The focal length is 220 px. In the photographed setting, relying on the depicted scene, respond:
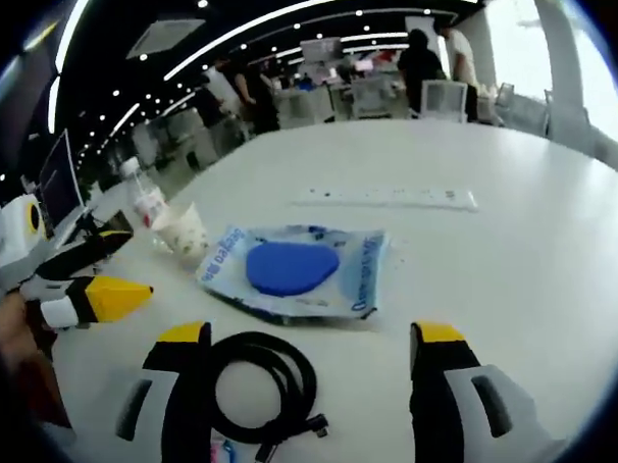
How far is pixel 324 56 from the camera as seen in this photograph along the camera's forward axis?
225.8cm

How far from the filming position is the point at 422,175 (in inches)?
13.05

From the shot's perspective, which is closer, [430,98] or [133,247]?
[133,247]

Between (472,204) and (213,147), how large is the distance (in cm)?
405.7

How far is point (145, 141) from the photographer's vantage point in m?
3.515

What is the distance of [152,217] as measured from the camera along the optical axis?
10.76 inches

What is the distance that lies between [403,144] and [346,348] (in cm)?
48.8

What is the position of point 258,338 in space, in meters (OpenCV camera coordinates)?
(-0.043, 0.092, 0.167)

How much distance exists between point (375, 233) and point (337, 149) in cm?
35.7

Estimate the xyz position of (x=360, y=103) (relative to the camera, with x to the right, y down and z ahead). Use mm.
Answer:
(679, -1690, 2443)

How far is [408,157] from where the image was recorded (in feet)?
1.314

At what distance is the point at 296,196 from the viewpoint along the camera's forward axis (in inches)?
14.37

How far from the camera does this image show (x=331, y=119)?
2.092 meters

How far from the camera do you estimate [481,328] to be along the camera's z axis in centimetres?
12.5

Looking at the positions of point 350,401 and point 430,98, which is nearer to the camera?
point 350,401

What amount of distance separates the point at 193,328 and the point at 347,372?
0.377 feet

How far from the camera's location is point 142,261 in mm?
325

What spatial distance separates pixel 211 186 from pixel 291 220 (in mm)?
336

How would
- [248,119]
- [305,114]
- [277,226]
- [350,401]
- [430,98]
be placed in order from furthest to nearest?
[248,119] → [305,114] → [430,98] → [277,226] → [350,401]

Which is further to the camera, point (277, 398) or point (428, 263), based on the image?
point (428, 263)

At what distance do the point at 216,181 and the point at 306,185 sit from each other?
0.301 metres

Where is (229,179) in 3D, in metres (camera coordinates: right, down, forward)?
(-0.204, -0.133, 0.523)

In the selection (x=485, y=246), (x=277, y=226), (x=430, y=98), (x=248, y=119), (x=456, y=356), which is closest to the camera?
(x=456, y=356)
